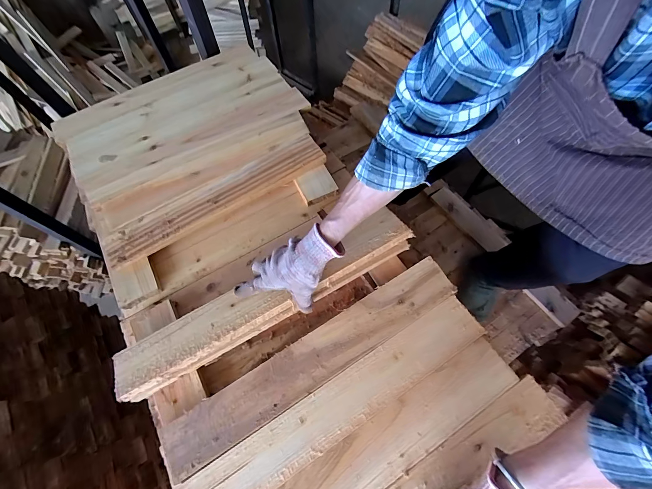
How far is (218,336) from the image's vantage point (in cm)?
45.5

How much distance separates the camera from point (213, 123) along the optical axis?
68.7cm

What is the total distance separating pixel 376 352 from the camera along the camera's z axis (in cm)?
46.3

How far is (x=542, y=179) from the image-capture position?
1.751 feet

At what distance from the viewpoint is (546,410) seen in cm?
41.7

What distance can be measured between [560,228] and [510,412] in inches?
12.55

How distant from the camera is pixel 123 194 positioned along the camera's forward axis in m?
0.619

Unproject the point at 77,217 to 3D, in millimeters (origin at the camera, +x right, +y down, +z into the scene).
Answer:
(-1141, -125, 1407)

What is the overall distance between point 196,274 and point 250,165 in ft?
0.799

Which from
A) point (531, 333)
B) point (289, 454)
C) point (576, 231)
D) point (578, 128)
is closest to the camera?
point (289, 454)

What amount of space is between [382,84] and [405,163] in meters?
2.251

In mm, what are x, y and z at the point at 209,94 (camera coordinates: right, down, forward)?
(-281, -361, 736)

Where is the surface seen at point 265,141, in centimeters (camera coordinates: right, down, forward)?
(-13.1, -22.3, 66.2)

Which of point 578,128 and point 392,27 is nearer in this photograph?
point 578,128

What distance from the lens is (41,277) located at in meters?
1.715

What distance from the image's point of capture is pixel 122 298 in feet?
1.779

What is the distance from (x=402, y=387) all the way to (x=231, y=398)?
0.822 feet

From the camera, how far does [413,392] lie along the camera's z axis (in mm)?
437

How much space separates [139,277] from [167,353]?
0.584ft

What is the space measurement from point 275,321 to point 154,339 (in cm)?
18.5

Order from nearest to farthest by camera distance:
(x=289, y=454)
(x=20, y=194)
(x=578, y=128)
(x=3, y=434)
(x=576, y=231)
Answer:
1. (x=289, y=454)
2. (x=578, y=128)
3. (x=576, y=231)
4. (x=3, y=434)
5. (x=20, y=194)

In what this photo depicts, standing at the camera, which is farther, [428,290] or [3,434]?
[3,434]
